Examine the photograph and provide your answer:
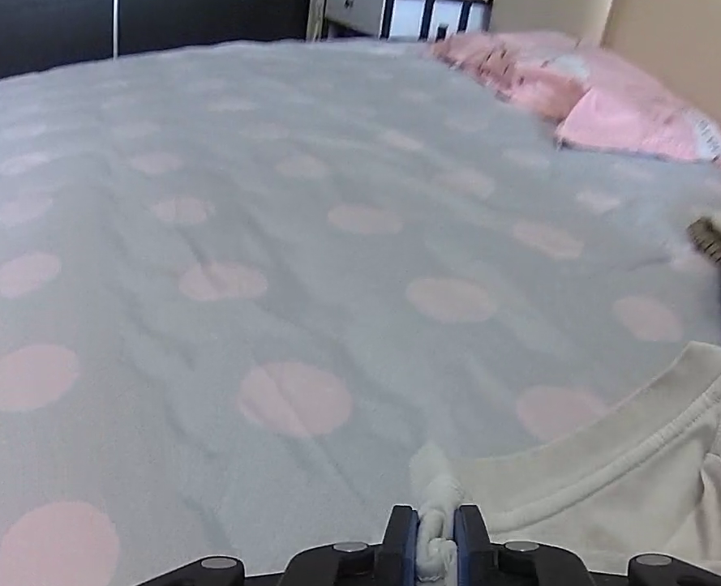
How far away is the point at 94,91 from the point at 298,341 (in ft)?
2.671

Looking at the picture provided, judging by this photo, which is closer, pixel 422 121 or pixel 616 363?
pixel 616 363

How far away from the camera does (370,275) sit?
20.34 inches

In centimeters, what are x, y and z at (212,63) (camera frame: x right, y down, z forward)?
(-31.0, -47.5, 116.7)

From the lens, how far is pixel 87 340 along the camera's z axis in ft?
1.353

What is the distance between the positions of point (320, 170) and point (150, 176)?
0.653ft

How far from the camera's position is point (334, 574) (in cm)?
9.3

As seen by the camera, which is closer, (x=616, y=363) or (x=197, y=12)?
(x=616, y=363)

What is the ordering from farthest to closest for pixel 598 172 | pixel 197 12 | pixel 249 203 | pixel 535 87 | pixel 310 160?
pixel 197 12 > pixel 535 87 > pixel 598 172 > pixel 310 160 > pixel 249 203

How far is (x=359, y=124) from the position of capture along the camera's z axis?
2.861ft

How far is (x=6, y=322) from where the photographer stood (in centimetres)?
42.1

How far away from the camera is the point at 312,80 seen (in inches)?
42.54

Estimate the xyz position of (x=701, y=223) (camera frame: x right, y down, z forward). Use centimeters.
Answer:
(44.0, -10.4, 70.7)

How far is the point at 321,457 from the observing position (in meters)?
0.341

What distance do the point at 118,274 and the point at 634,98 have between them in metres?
0.983

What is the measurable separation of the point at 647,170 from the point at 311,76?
626mm

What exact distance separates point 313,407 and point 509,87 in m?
0.946

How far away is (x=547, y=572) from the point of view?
0.088 metres

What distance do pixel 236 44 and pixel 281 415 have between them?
120.8cm

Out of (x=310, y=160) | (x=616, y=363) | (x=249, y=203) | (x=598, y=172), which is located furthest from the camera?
(x=598, y=172)

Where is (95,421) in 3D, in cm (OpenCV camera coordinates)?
(-16.6, 7.4, 34.5)

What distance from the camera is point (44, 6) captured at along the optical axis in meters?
1.755
